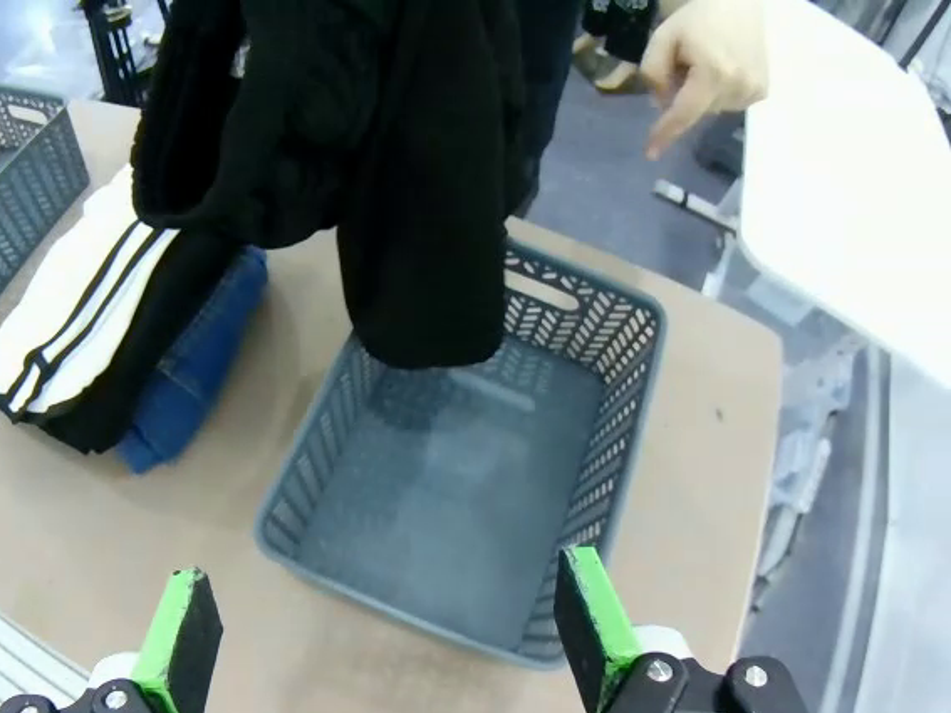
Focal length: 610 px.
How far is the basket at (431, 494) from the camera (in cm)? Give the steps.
True size ≈ 31.8 cm
Edge pixels: (397, 618), (552, 259)
Apparent size = √((552 − 397)² + (618 − 259)²) = 391 px
Distance = focal length × true size / apparent size = 610 × 31.8 / 391 = 49.6 cm
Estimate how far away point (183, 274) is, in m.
0.467
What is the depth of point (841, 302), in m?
0.666
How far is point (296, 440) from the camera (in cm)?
39.8
